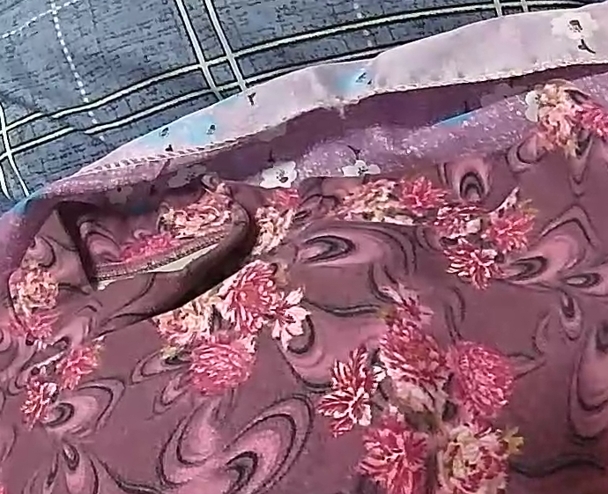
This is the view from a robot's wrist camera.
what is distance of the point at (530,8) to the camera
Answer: roughly 248 millimeters
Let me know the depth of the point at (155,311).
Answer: roughly 201 millimeters
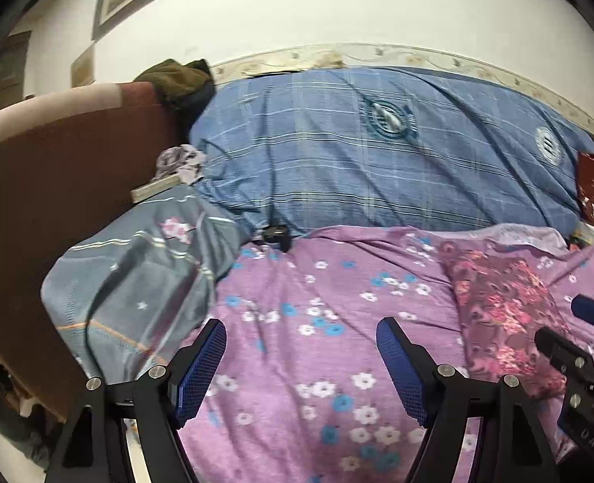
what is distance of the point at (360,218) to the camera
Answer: roughly 561 millimeters
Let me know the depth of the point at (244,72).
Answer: roughly 757 millimeters
